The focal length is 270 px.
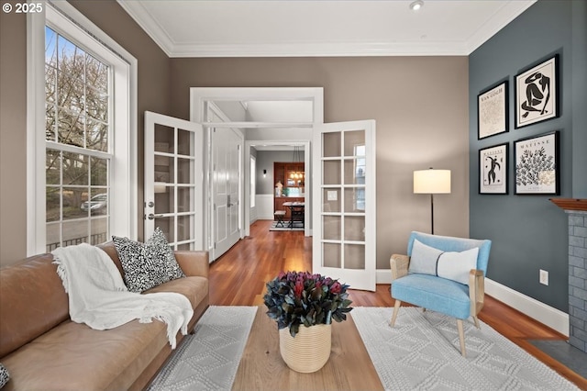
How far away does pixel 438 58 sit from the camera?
3.45m

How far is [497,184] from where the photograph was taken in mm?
2928

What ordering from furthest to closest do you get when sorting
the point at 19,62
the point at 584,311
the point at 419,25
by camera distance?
1. the point at 419,25
2. the point at 584,311
3. the point at 19,62

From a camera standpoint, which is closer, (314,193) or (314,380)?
(314,380)

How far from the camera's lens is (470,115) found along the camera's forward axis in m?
3.41

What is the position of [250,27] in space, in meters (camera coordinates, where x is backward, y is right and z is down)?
(-3.13, -0.50, -1.97)

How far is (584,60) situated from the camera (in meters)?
2.06

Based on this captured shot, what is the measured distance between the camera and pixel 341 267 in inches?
131

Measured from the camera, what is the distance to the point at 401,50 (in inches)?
135

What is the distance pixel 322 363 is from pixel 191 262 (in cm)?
152

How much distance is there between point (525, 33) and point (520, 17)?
0.62 feet

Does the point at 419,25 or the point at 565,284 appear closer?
the point at 565,284

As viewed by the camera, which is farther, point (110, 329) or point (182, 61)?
point (182, 61)

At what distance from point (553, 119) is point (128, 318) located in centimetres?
357

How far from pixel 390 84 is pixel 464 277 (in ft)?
8.25

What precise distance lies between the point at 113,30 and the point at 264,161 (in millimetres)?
8205

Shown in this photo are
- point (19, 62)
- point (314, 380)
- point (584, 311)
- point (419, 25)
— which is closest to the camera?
point (314, 380)

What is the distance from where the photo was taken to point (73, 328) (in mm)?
1427

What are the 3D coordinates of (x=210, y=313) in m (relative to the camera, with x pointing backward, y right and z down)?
(-2.58, -0.80, 1.14)

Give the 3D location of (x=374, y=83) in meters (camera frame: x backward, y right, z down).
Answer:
(-3.49, 1.06, -1.47)

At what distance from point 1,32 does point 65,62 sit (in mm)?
627

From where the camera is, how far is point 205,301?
2.35 metres

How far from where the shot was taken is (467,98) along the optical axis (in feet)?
11.3
